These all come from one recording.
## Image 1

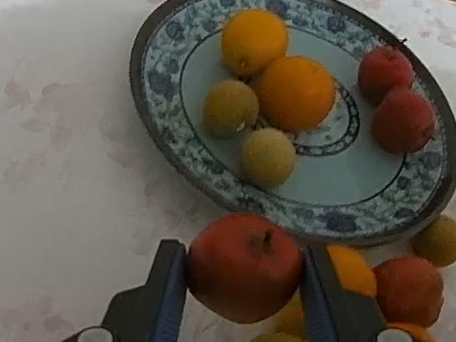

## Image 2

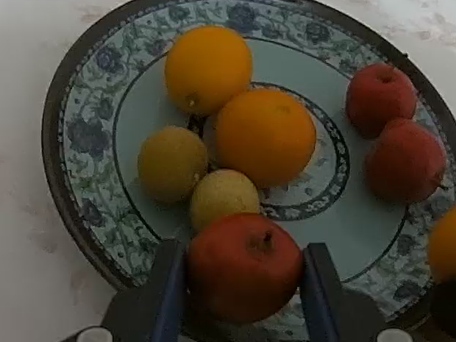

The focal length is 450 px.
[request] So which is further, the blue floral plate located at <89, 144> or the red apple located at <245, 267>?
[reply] The blue floral plate
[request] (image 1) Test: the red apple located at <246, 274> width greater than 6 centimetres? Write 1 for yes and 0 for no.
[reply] 0
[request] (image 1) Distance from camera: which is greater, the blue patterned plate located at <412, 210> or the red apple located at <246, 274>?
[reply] The blue patterned plate
